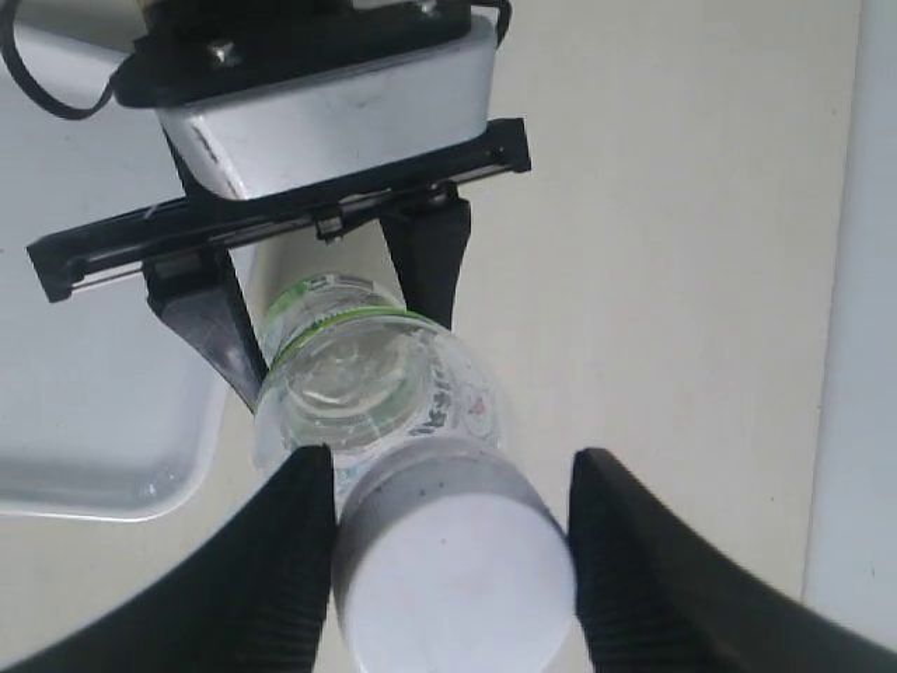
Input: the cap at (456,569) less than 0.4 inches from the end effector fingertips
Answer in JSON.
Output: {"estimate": false}
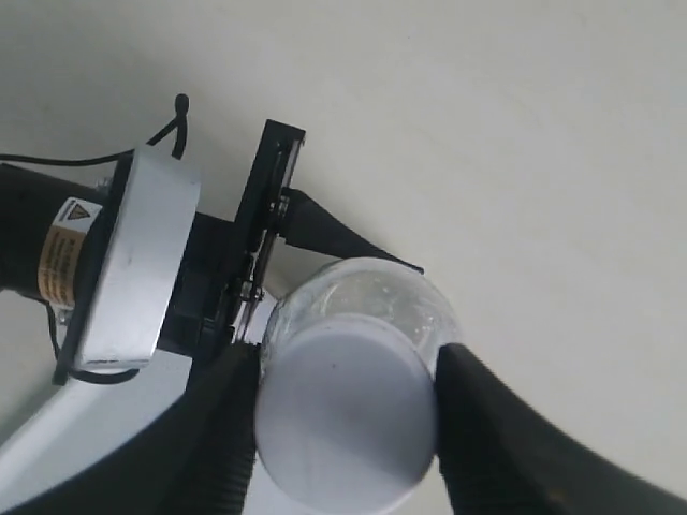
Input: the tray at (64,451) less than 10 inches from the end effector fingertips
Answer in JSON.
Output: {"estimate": false}
